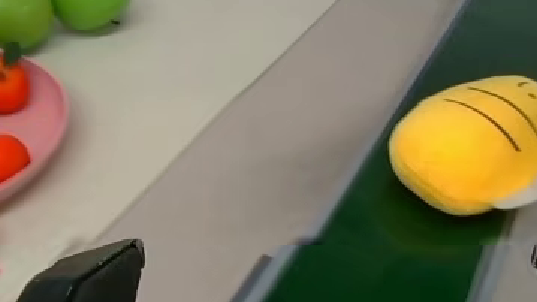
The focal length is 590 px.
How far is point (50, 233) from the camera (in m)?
0.352
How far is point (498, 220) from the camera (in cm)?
30.0
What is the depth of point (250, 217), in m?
0.374
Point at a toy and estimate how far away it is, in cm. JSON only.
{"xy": [480, 144], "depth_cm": 28.0}
